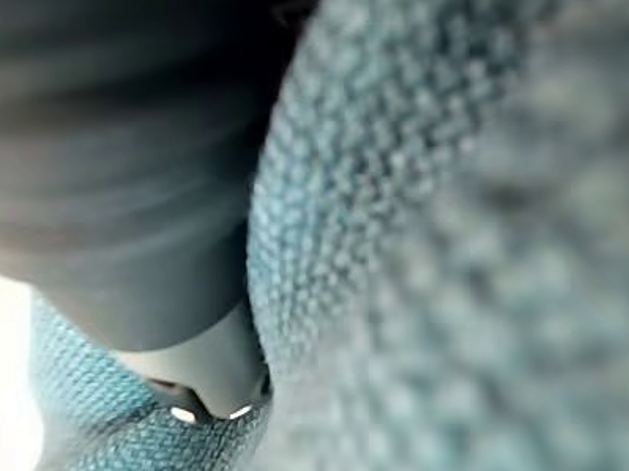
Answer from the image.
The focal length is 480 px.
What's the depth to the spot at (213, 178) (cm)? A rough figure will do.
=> around 7 cm
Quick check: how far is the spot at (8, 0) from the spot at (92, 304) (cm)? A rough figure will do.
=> around 5 cm
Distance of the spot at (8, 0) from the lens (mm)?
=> around 47 mm
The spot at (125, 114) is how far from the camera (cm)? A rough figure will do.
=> around 6 cm
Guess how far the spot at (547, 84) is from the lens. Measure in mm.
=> around 35 mm
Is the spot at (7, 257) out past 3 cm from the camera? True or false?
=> true
